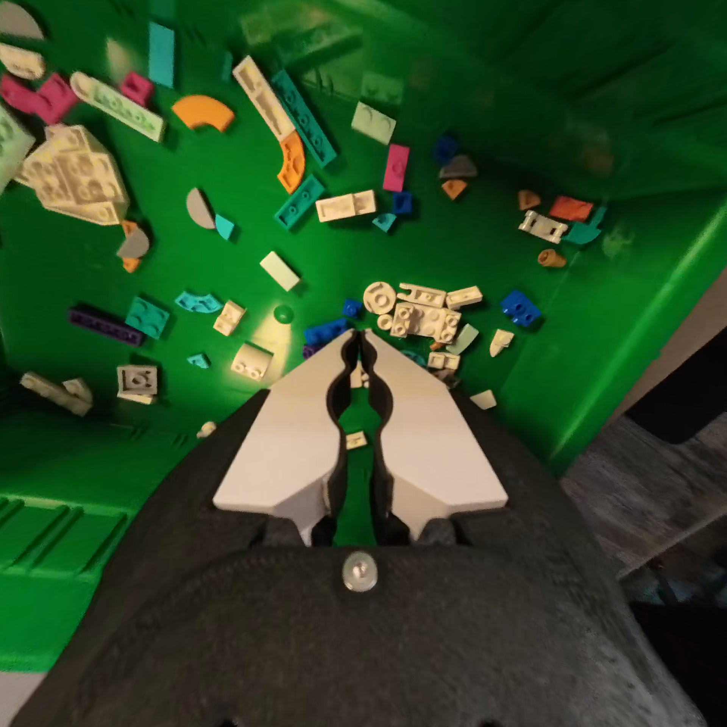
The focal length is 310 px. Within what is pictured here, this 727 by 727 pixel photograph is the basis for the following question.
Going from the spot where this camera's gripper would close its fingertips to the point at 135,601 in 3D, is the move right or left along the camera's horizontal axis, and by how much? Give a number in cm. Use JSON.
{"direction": "left", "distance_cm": 3.7}

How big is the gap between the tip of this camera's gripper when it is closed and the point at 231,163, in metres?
0.09

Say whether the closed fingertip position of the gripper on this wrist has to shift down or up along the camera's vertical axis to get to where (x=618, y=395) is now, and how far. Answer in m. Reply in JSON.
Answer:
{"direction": "down", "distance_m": 0.028}

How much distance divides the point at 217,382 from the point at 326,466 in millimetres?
122

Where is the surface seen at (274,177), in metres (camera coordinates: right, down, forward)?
(-0.037, -0.078, 0.128)

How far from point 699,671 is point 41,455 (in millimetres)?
342

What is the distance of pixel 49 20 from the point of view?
104mm

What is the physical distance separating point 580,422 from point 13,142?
25.0 centimetres

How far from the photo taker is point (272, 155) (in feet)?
0.41

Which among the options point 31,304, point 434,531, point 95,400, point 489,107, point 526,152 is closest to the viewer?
point 434,531

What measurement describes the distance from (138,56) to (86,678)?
6.80 inches

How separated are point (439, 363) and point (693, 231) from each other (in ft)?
0.34

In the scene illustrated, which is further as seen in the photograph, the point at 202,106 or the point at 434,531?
the point at 202,106

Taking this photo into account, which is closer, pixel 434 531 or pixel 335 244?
pixel 434 531

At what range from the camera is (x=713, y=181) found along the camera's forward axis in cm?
9.8

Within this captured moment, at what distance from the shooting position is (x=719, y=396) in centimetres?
35.8

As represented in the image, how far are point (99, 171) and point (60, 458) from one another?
0.14 metres

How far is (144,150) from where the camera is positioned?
0.399ft

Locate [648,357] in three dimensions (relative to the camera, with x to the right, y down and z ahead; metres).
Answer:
(0.111, -0.002, 0.119)

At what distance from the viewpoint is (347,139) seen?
12.3 cm

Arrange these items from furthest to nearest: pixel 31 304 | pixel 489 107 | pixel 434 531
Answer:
pixel 31 304 → pixel 489 107 → pixel 434 531

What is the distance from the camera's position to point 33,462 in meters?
0.15

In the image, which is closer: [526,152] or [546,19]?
[546,19]

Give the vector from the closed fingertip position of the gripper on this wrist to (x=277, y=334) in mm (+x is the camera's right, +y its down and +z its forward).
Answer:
(-45, 0, 6)

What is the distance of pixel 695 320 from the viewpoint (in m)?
0.17

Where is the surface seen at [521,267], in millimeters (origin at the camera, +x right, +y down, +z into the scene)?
(77, -47, 149)

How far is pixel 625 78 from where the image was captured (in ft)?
0.24
